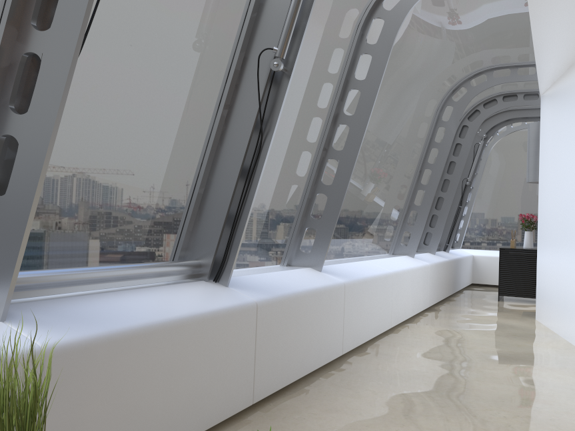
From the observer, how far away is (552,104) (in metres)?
7.09

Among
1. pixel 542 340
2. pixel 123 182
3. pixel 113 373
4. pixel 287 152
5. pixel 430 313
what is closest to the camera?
pixel 113 373

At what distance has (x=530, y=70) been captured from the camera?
25.5 ft

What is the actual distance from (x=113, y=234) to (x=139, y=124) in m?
0.56

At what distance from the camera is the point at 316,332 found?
13.9 ft

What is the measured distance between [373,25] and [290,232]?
1.88m

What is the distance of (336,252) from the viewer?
605cm

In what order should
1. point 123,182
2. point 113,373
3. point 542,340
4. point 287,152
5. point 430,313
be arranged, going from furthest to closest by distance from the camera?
point 430,313 → point 542,340 → point 287,152 → point 123,182 → point 113,373

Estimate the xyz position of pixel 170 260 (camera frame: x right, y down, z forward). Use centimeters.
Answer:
(-68, 26, 343)

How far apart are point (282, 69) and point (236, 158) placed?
56 centimetres

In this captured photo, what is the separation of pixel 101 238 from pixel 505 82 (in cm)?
630

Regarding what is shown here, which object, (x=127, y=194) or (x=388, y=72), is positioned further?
(x=388, y=72)

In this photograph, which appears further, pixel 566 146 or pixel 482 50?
pixel 482 50

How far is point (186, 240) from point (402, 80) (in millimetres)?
3602

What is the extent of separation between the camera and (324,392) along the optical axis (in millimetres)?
3849

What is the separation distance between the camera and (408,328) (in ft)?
21.3

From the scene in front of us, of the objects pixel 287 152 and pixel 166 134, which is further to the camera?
pixel 287 152

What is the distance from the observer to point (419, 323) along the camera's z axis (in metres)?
6.90

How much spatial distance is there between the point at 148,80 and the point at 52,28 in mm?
800

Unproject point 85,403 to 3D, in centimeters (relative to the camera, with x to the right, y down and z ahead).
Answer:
(-73, 68, 215)

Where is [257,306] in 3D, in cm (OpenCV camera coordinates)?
(-17, 51, 337)

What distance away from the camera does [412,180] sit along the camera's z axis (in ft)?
25.9

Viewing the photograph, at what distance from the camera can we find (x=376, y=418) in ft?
11.1
